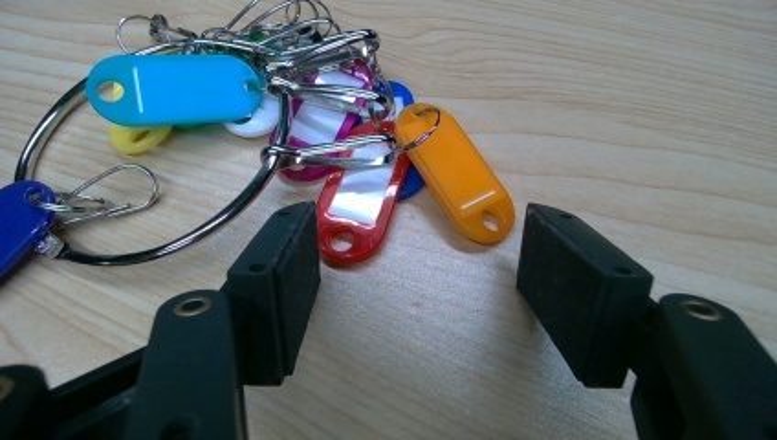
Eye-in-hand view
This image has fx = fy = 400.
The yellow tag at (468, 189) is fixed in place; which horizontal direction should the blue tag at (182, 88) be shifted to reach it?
Right.
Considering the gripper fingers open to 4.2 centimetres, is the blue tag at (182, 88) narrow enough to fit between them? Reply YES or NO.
YES.
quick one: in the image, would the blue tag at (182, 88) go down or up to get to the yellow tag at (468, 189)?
Down.
